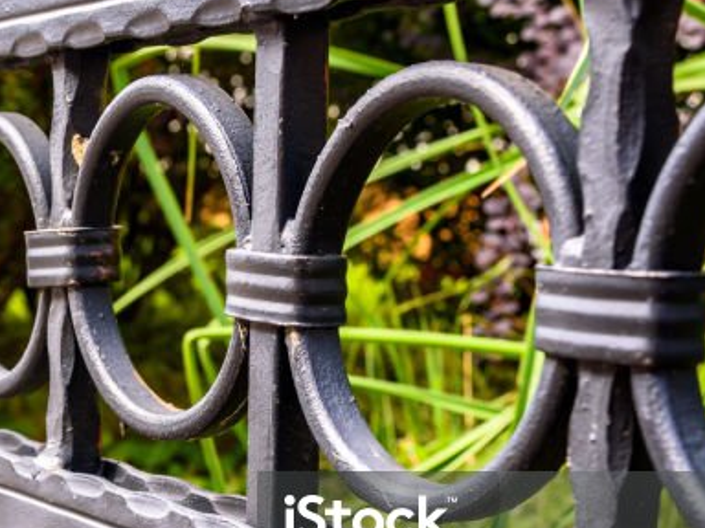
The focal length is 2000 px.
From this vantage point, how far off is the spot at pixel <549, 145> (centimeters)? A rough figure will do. About 53 cm.
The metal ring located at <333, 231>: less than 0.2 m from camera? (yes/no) No.
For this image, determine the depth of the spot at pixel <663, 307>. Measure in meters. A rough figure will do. About 0.52 m.
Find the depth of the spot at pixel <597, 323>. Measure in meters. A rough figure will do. About 0.53 m.
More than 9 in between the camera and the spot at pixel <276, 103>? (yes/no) Yes.
